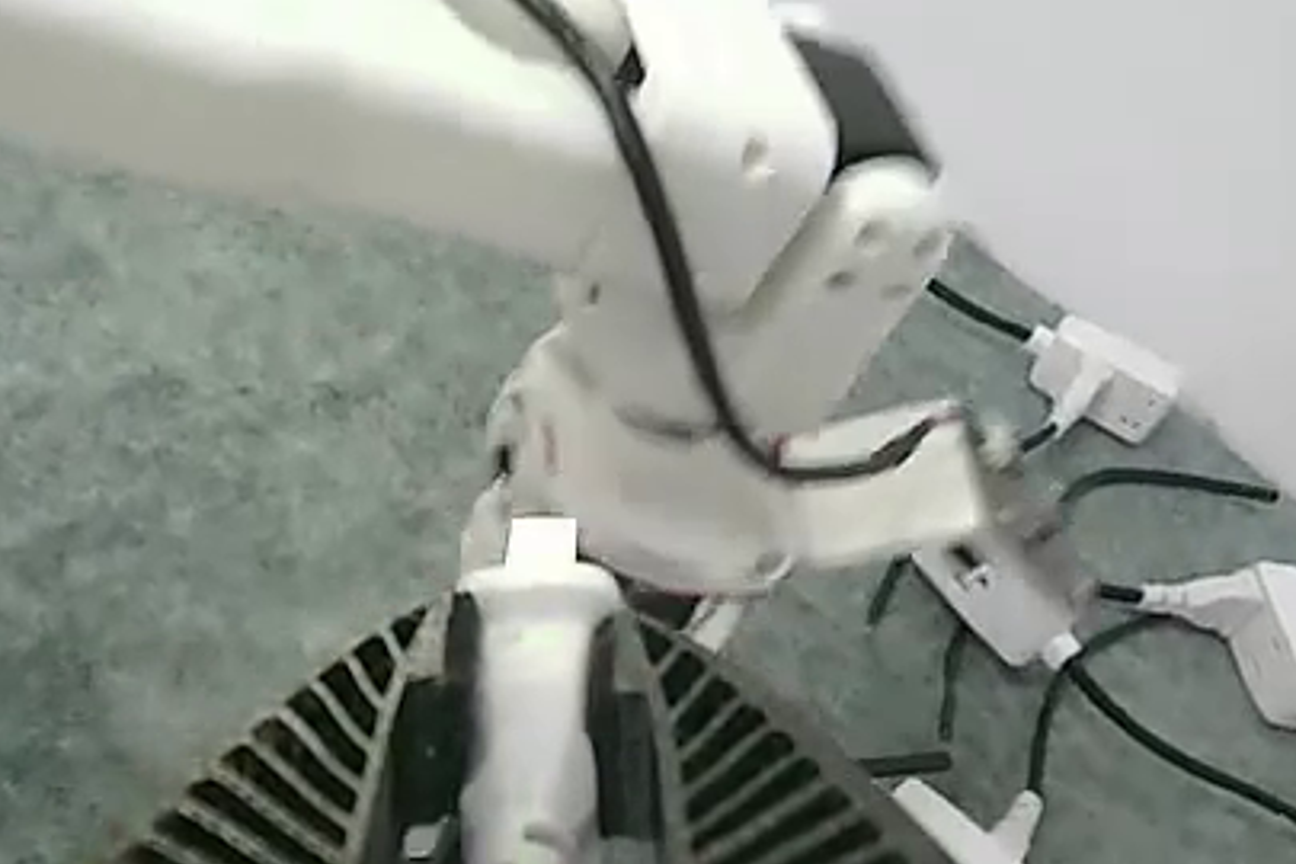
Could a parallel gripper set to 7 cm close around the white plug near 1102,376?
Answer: Yes
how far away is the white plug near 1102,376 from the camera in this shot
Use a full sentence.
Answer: The depth of the white plug near 1102,376 is 54.8 cm.
